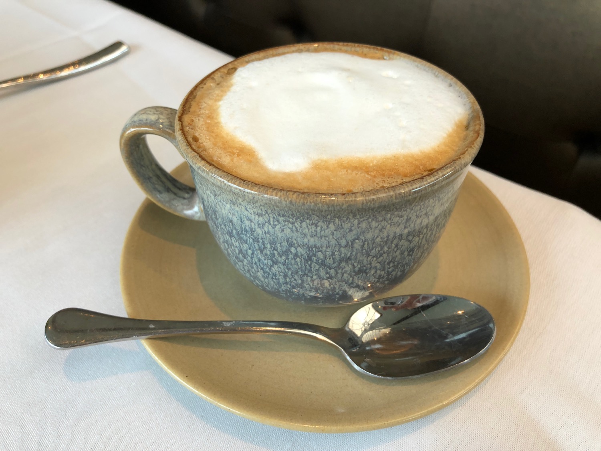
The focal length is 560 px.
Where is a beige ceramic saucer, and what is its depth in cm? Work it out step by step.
Position in the image: (304, 363)
Endpoints: (130, 315), (523, 315)
Size in the image = 523 − 130 = 393 px
True size ≈ 14.8 cm
Distance = focal length × true size / size in the image = 560 × 14.8 / 393 = 21.1 cm
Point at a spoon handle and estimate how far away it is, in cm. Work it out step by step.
Position in the image: (131, 328)
Endpoints: (44, 330), (335, 330)
Size in the image = 335 − 44 = 291 px
True size ≈ 10.1 cm
Distance = focal length × true size / size in the image = 560 × 10.1 / 291 = 19.4 cm
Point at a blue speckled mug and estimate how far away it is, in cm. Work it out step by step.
Position in the image: (304, 220)
Endpoints: (136, 181), (439, 235)
Size in the image = √((439 − 136)² + (235 − 181)²) = 308 px
True size ≈ 10.1 cm
Distance = focal length × true size / size in the image = 560 × 10.1 / 308 = 18.4 cm
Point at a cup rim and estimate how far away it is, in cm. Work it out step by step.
Position in the image: (358, 195)
Endpoints: (175, 135), (483, 135)
Size in the image = 483 − 175 = 308 px
True size ≈ 9.8 cm
Distance = focal length × true size / size in the image = 560 × 9.8 / 308 = 17.8 cm
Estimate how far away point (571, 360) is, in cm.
19.8
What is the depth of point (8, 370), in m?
0.20
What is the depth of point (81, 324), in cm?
19.5
